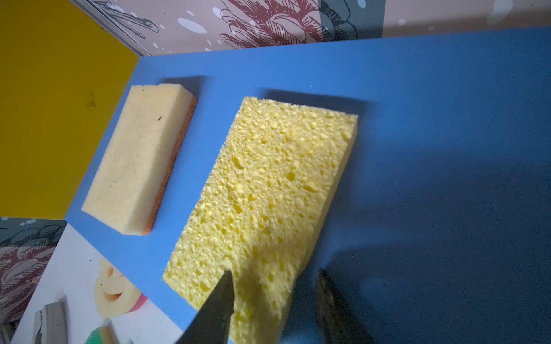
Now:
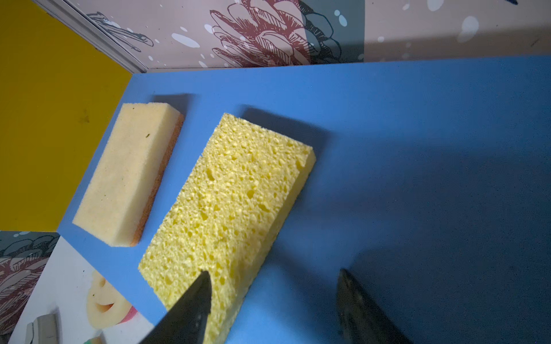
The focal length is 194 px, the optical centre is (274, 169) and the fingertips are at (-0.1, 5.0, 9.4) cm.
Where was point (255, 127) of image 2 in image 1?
[285, 106]
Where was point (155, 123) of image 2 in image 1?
[167, 105]
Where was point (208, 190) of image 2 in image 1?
[238, 180]
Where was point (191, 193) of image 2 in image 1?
[218, 186]
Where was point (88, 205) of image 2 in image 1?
[98, 191]
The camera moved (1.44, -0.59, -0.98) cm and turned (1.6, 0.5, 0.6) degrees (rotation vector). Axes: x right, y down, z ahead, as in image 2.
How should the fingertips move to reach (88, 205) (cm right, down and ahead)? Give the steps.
Same point in image 1: (98, 191)
Lens distortion: small
Without the rotation = (98, 191) rotated by (-1.6, -0.5, -0.6) degrees = (94, 199)
Shift in x = 94 − 88 = 6 px, too small to triangulate
Depth ≈ 17.4 cm
Right of the camera ≈ -16.8 cm
Down from the camera ≈ 3.0 cm
Offset = (right, down, depth) − fingertips = (-16.8, 3.0, 17.4) − (-0.1, 5.0, 9.4) = (-16.7, -2.0, 8.0) cm
Would the fingertips close on that exact spot? no
